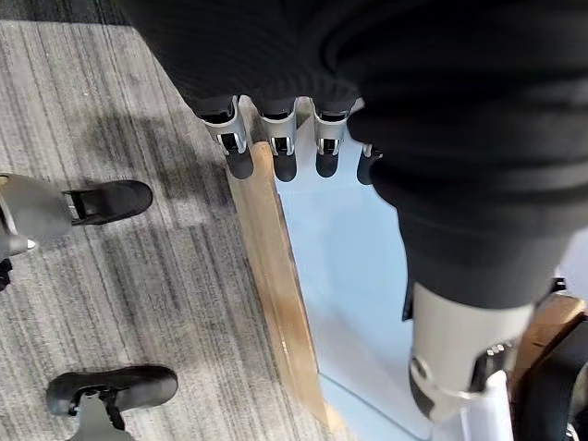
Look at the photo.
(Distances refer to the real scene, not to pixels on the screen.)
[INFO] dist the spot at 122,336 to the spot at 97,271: 4.6 inches
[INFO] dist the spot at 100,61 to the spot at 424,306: 24.8 inches
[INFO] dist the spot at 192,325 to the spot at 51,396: 8.7 inches
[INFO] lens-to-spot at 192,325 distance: 21.0 inches
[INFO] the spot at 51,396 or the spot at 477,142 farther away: the spot at 51,396
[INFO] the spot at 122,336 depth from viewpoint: 19.4 inches
